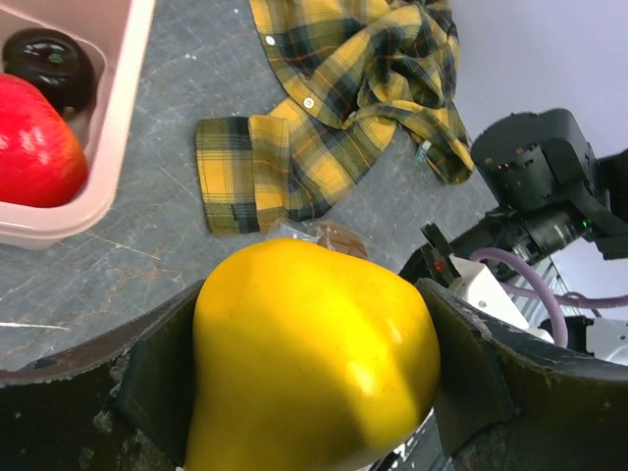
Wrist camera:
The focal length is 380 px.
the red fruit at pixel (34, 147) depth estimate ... 20.5 centimetres
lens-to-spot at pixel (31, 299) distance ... 28.8 centimetres
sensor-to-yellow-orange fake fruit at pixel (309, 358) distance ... 9.1 centimetres
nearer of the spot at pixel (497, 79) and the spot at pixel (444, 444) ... The spot at pixel (444, 444)
